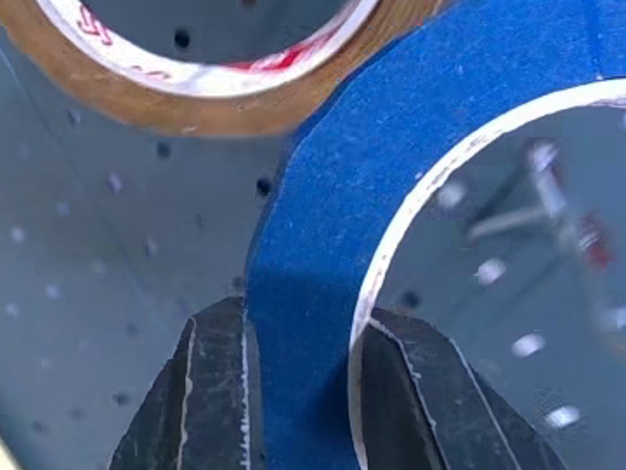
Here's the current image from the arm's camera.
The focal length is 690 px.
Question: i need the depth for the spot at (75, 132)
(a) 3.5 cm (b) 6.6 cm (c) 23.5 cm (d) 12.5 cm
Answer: c

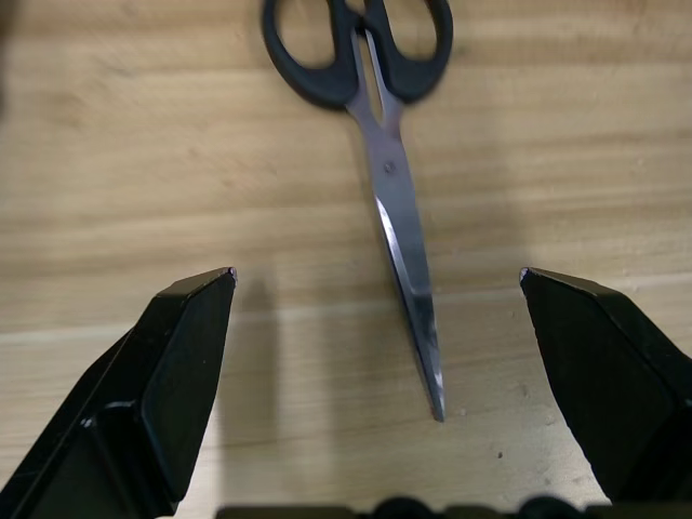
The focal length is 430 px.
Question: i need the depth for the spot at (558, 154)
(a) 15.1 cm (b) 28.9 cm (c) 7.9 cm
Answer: a

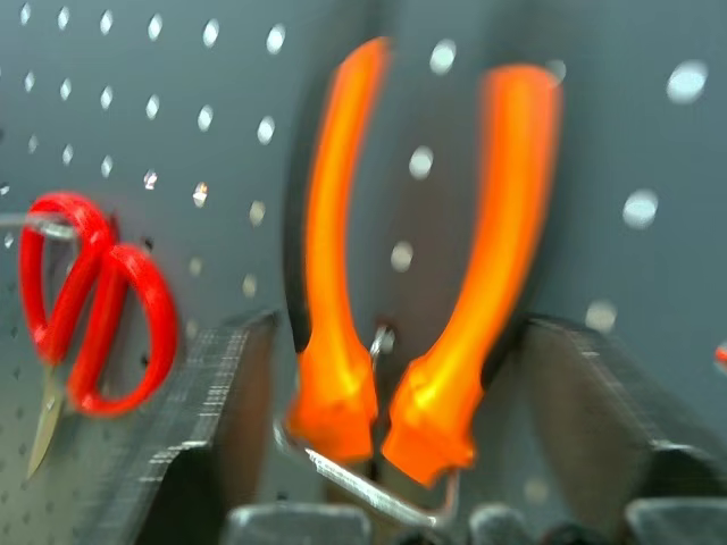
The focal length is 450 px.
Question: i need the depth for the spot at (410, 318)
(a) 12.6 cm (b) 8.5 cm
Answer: a

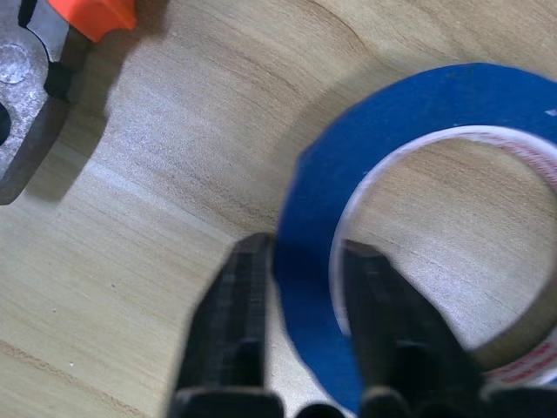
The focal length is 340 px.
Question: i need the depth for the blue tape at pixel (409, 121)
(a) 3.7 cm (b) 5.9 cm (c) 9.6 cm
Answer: c

